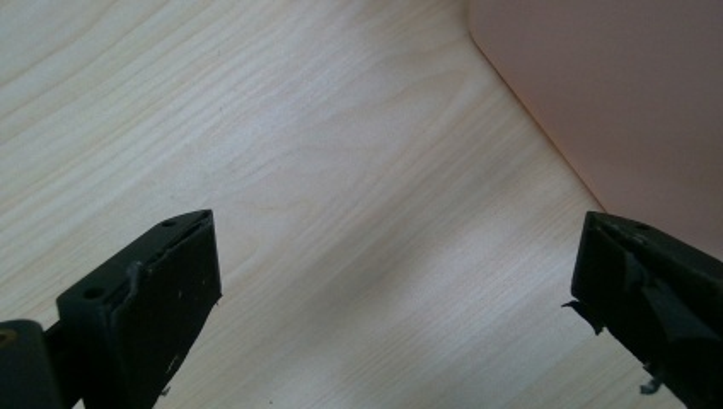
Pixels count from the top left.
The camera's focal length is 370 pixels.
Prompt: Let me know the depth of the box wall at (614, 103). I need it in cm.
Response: Its depth is about 12.3 cm.

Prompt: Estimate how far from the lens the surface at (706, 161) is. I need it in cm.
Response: 10.7 cm or so.

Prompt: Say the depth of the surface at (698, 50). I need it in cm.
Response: It's 9.1 cm away.

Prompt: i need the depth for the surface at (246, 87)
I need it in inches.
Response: I'd say 6.9 in.

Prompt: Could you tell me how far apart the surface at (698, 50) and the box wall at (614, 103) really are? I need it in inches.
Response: Best guess: 1.3 in.

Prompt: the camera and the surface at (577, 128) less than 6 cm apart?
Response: nope

